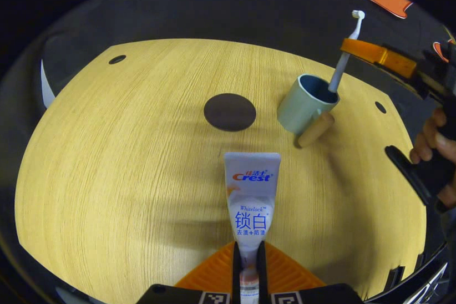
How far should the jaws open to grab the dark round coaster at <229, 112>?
11.5 cm
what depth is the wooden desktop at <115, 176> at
26.5 cm
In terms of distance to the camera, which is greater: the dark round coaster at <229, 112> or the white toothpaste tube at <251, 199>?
the dark round coaster
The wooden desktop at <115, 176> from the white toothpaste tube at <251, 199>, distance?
28.2 cm
